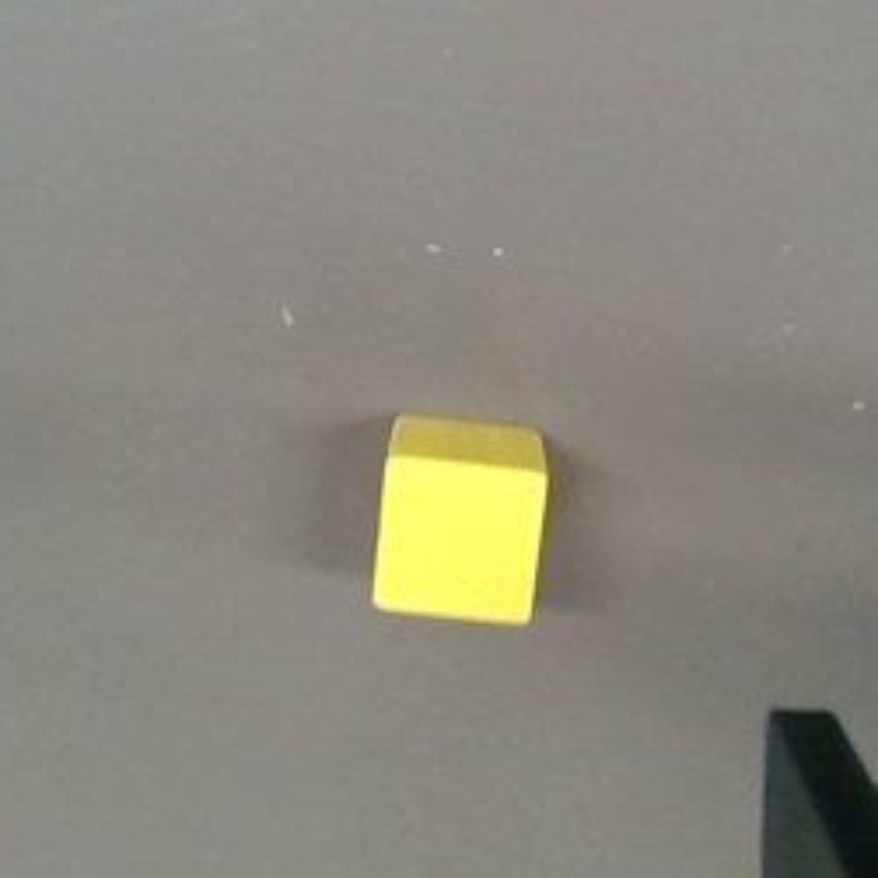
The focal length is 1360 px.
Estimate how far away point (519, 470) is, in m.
0.409
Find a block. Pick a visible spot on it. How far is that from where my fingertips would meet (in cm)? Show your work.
Where the fingertips would meet: pixel (381, 743), depth: about 16.4 cm
Block: pixel (463, 519), depth: about 41.0 cm
Forward = object depth - fingertip depth = 41.0 - 16.4 = 24.6 cm
Right of the fingertips: about 0.9 cm
Down from the fingertips: about 2.2 cm
Straight-line distance = sqrt(forward^2 + right^2 + down^2) = sqrt(24.6^2 + 0.9^2 + 2.2^2) = 24.7 cm
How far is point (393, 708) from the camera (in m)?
0.474
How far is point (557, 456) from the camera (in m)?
0.457
